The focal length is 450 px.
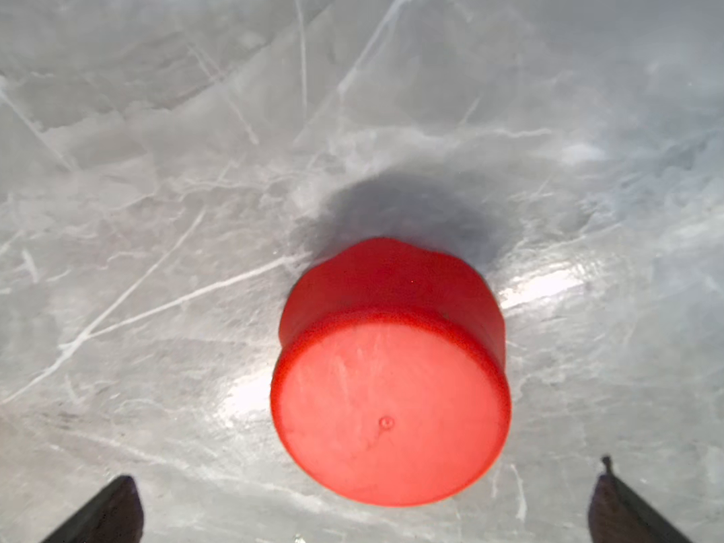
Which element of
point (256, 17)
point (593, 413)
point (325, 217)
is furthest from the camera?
point (593, 413)

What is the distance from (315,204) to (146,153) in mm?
51

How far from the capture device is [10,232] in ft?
0.48

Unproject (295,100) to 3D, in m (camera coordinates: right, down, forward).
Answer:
(-0.018, -0.043, 0.119)

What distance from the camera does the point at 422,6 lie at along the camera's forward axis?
10.7 centimetres

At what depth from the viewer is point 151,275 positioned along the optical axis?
0.483 feet

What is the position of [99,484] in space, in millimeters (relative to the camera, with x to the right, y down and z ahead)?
(-109, 81, 193)

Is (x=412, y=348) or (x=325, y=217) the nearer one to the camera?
(x=412, y=348)

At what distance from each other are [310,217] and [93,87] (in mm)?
68

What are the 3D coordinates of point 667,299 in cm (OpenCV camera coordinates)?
(9.0, 0.7, 13.3)

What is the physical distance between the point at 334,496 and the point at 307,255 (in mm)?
97

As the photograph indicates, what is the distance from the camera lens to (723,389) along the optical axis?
0.473 ft

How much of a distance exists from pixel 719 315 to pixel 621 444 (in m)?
0.05

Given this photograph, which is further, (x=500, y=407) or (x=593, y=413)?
(x=593, y=413)

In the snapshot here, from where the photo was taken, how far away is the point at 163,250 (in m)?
0.14

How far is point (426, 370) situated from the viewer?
115 mm

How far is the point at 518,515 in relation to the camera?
6.95 inches

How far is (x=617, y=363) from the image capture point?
14.4 cm

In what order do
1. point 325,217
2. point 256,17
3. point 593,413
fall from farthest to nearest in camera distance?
point 593,413 → point 325,217 → point 256,17

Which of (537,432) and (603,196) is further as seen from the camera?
(537,432)

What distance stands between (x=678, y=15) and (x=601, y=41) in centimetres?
1.7

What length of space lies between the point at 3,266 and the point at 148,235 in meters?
0.06

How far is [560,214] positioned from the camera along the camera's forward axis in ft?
0.41
